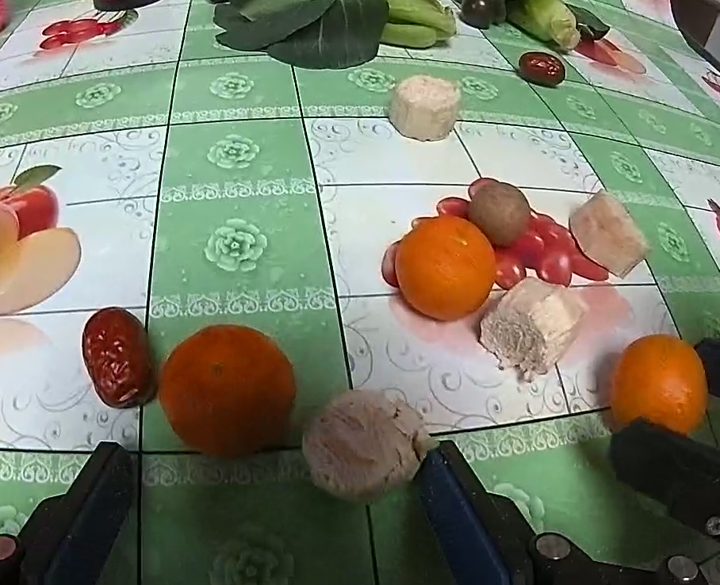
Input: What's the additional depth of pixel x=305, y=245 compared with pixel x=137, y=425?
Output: approx. 43 millimeters
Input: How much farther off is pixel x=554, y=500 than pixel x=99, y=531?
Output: approx. 47 millimeters
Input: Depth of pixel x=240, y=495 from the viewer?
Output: approx. 111 millimeters
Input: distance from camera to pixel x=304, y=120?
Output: approx. 201 millimeters
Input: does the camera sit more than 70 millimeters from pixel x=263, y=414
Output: yes
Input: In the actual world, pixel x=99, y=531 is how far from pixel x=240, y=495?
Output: approx. 41 millimeters
